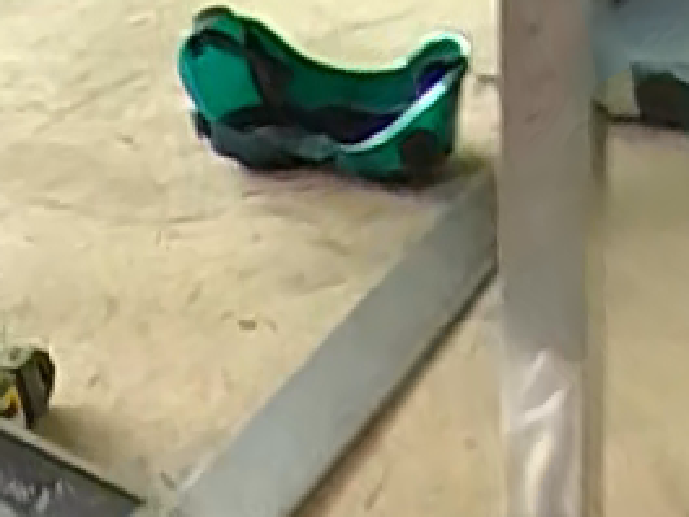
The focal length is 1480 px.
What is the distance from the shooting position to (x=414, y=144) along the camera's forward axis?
0.836 meters

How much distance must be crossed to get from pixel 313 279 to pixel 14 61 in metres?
0.411

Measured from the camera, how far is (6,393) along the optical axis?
662mm

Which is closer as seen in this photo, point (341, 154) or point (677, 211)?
point (677, 211)

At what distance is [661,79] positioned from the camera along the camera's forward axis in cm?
85.7

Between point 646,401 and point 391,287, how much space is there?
153 mm

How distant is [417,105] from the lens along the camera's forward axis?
830 mm

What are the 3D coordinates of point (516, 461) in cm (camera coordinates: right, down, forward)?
(7.1, 8.4, 61.4)

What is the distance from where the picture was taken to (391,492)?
0.619 m

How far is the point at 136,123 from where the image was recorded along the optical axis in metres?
0.940

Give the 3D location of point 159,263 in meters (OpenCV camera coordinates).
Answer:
(-0.099, 0.003, 0.791)

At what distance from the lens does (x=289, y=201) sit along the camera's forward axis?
840mm

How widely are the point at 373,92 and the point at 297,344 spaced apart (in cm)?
21.8

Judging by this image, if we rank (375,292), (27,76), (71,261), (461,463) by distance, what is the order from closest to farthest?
(461,463)
(375,292)
(71,261)
(27,76)

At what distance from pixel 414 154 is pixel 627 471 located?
287 mm

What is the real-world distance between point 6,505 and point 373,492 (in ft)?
0.497

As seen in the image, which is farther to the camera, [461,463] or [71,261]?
[71,261]

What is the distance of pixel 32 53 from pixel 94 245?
12.80 inches

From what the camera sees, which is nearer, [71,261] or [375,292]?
[375,292]

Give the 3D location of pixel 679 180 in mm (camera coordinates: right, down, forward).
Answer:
(181, -42, 802)

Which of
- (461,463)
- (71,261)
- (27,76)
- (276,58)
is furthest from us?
(27,76)

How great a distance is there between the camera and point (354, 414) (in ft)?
2.171

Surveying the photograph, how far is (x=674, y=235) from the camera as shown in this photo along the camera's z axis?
745 mm
